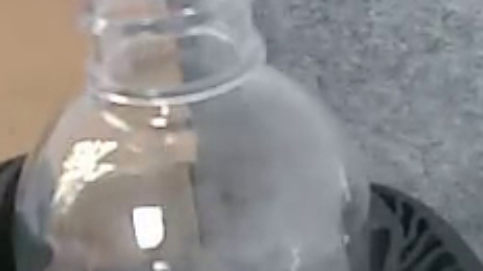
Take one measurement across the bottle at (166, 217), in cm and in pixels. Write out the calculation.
Actual size ≈ 4.2 cm
Edges: (17, 217), (365, 217)
Size in pixels = 365 − 17 = 348 px
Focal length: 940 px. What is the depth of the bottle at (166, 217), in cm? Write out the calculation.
Depth = focal length × actual size / size in pixels = 940 × 4.2 / 348 = 11.3 cm
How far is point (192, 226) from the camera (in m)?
0.11
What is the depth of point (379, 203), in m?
0.12
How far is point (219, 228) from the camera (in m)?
0.11
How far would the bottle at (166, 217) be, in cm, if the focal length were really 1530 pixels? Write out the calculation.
Depth = focal length × actual size / size in pixels = 1530 × 4.2 / 348 = 18.5 cm
